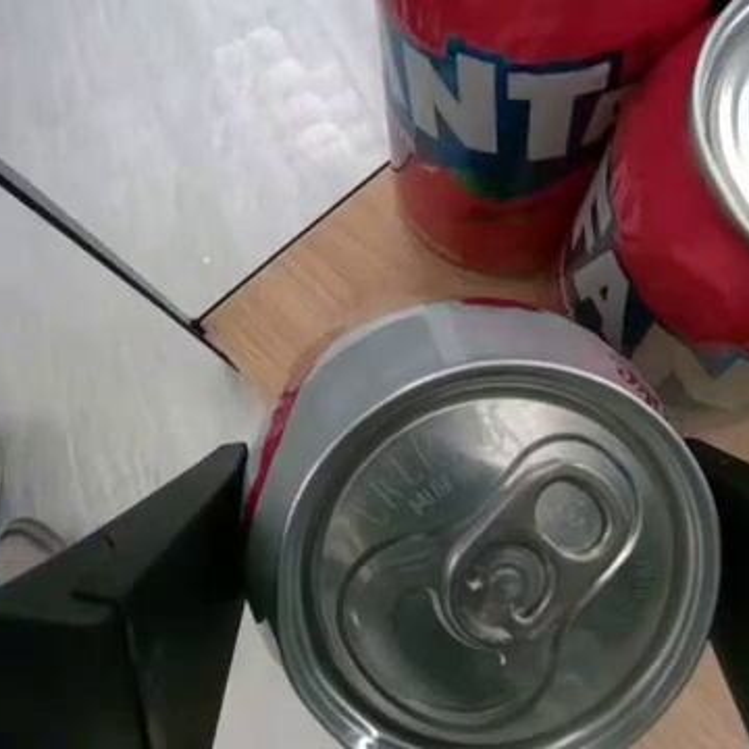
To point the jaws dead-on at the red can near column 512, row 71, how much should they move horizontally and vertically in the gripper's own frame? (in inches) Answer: right 0.4 in, then up 2.5 in
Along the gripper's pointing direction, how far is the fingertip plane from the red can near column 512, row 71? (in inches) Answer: 1.2 in
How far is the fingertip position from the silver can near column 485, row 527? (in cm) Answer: 2.9 cm
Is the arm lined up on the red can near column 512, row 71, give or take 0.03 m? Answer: nope
